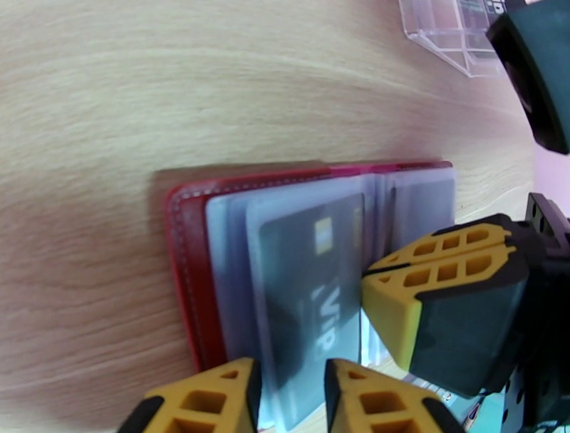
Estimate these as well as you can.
Input: Tell me how much more distant the spot at (496,192) is than the spot at (85,325). [cm] Tell me briefly.
Output: Estimated 17.4 centimeters.
Input: For the spot at (120,310) and the spot at (491,414), whose distance to the camera is larger? Answer in a sentence.
Output: The spot at (491,414), it's more distant.
Input: is the dark credit card @ (307,285) further away than 5 centimeters from cam
Output: yes
